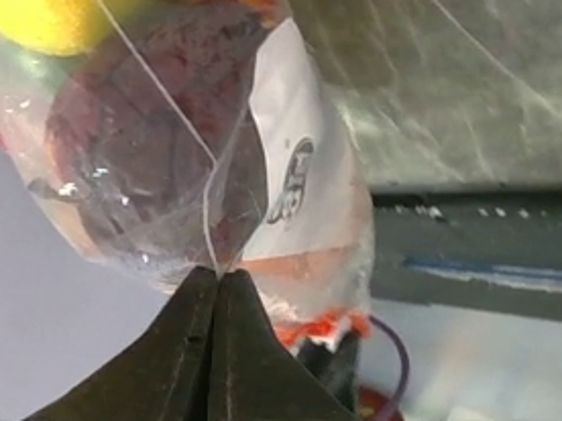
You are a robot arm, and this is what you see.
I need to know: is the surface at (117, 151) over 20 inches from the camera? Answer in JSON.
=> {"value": false}
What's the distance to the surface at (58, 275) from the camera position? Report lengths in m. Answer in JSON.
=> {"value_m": 0.830}
